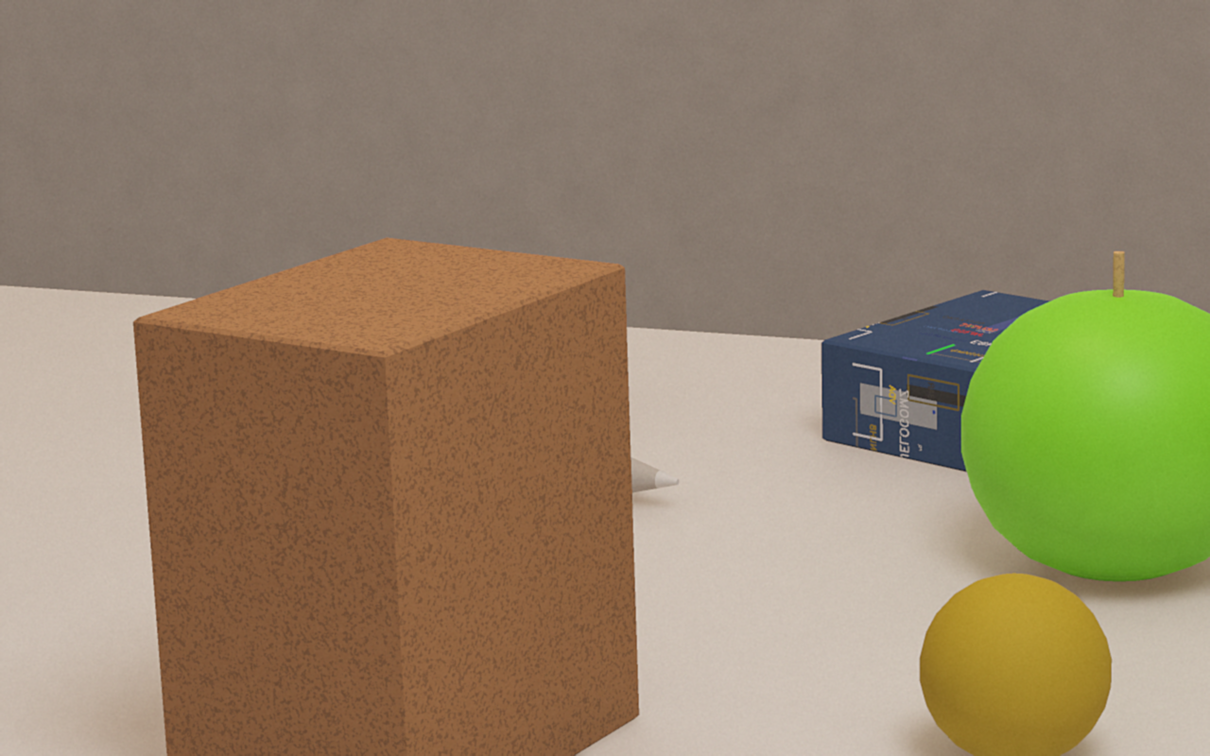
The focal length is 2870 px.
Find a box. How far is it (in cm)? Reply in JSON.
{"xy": [393, 506], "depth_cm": 50.8}
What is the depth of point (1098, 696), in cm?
54.4
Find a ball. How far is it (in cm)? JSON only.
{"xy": [1015, 667], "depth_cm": 53.7}
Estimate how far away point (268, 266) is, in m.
4.284
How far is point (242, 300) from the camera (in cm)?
54.2
